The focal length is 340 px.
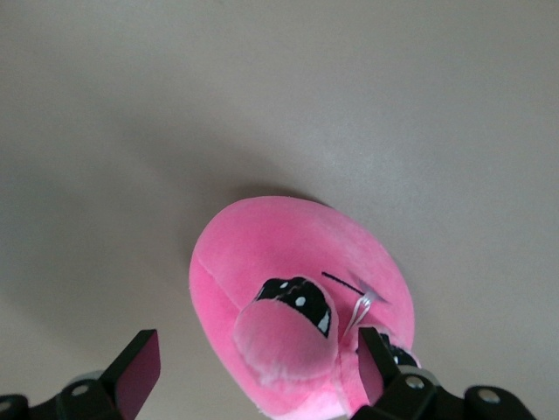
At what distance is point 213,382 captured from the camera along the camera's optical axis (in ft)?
1.168

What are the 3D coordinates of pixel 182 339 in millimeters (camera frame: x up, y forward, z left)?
(-133, 350, 103)

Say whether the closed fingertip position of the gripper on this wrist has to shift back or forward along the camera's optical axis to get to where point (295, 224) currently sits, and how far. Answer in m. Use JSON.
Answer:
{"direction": "forward", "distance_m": 0.108}

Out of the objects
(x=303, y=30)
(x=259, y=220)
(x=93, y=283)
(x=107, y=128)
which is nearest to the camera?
(x=259, y=220)

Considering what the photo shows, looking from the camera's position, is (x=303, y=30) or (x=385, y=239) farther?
(x=385, y=239)

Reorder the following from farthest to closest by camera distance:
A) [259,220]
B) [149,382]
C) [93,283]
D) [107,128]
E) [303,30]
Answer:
[93,283] → [107,128] → [303,30] → [259,220] → [149,382]

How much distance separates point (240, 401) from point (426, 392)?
1.020ft

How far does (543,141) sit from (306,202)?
0.221 metres

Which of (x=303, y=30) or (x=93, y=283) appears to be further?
(x=93, y=283)

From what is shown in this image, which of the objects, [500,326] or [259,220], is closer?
[259,220]

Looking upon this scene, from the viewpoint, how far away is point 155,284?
0.342 metres

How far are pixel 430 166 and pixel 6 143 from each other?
0.405 metres

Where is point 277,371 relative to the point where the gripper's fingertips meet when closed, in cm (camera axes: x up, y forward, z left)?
(-2.3, 1.1, -0.9)

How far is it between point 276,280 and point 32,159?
280 millimetres

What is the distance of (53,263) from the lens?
34.3 cm

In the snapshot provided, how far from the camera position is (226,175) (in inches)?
12.60

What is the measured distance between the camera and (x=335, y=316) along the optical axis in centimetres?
20.1

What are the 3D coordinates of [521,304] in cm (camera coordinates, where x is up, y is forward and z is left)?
(-9.0, 32.7, -23.4)

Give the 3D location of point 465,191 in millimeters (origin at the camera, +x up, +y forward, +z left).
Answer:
(19, 312, -170)

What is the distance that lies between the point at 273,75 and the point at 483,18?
0.186 meters

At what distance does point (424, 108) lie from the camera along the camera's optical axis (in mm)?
302

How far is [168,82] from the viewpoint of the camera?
30.9cm

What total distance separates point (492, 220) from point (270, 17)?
0.274m

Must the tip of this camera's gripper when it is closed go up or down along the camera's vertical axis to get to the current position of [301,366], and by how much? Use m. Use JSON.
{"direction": "down", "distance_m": 0.020}

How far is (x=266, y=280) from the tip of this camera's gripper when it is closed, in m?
0.071

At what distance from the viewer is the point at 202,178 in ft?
1.056

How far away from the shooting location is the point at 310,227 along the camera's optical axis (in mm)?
274
